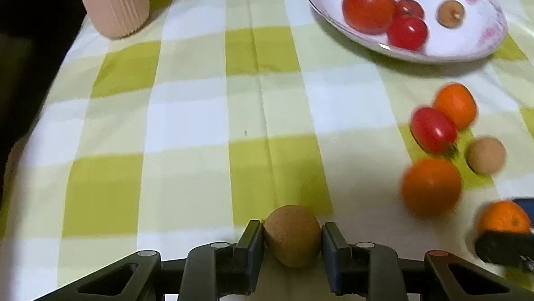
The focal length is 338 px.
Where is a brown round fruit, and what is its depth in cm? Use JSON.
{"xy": [292, 241], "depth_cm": 14.1}
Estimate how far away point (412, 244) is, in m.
0.18
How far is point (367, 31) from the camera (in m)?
0.25
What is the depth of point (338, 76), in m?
0.24
